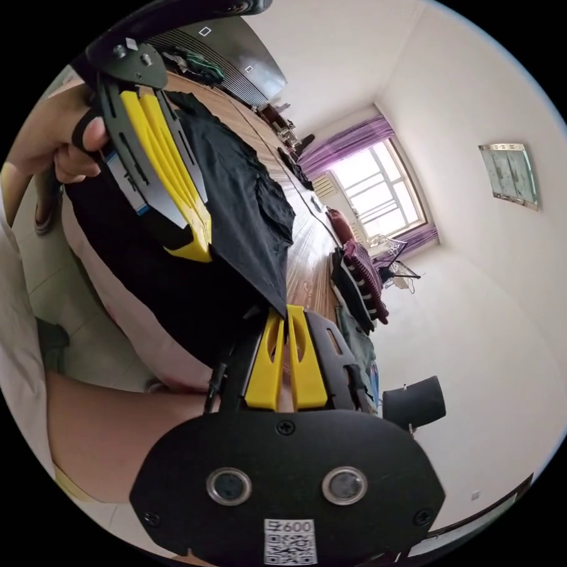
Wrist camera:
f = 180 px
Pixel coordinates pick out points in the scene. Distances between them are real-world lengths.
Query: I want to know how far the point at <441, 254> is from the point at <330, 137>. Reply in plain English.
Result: The real-world distance between the point at <441, 254> and the point at <330, 137> is approximately 4.28 metres.
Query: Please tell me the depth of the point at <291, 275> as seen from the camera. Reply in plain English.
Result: The distance from the camera to the point at <291, 275> comes out to 0.53 metres.
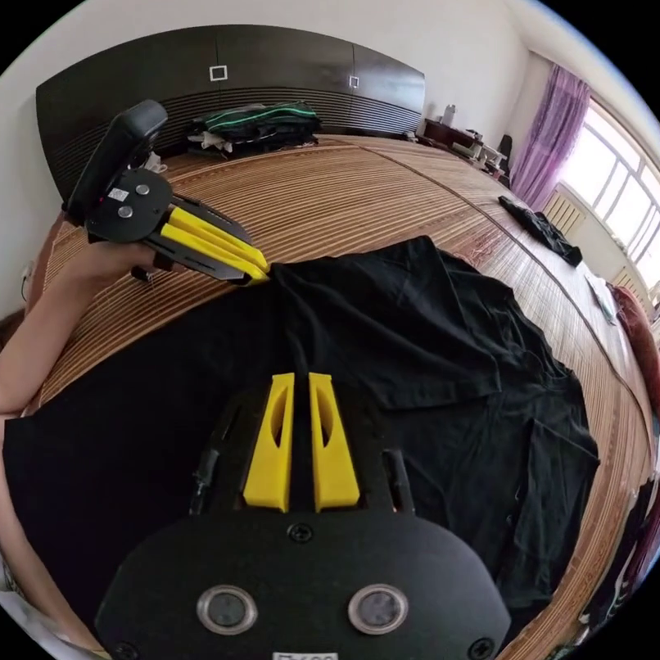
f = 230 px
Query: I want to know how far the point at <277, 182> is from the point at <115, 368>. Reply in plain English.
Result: The real-world distance between the point at <277, 182> and the point at <115, 368> is approximately 0.50 metres.
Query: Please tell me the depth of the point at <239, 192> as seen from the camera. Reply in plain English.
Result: The distance from the camera to the point at <239, 192> comes out to 0.43 metres.
